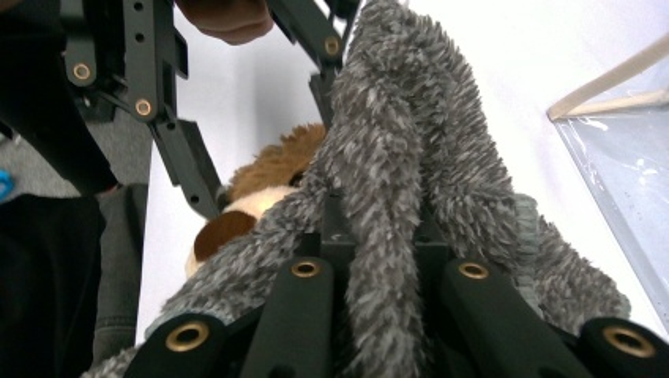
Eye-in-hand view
### So how far away from us is pixel <74, 207> in this picture?
A) 20.6 in B) 13.9 in
B) 13.9 in

### Pick the farther one: pixel <297, 63> or pixel <160, 117>.
A) pixel <297, 63> B) pixel <160, 117>
A) pixel <297, 63>

### Work out how far pixel <85, 303> is from the camera's viewpoint.
A) 11.1 in B) 6.4 in
A) 11.1 in

### Estimate how far pixel <470, 49> lies from pixel <85, 303> in the physical scene.
A) 9.8 in B) 15.4 in C) 6.3 in D) 24.1 in
B) 15.4 in

### Report the depth value at pixel <603, 41>.
A) 11.6 in B) 7.3 in
A) 11.6 in

### camera to pixel <470, 51> distance pls
A) 11.7 in B) 22.4 in C) 6.1 in D) 43.2 in
A) 11.7 in

